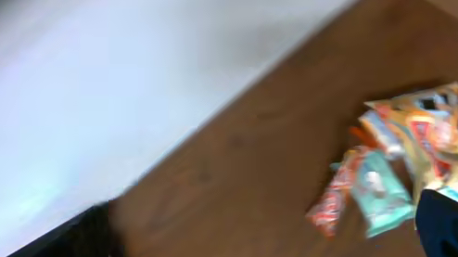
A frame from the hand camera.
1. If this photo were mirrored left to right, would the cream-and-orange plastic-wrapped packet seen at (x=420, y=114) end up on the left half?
yes
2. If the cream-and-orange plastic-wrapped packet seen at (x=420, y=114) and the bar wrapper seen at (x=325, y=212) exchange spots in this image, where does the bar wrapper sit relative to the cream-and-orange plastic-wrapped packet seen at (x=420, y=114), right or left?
right
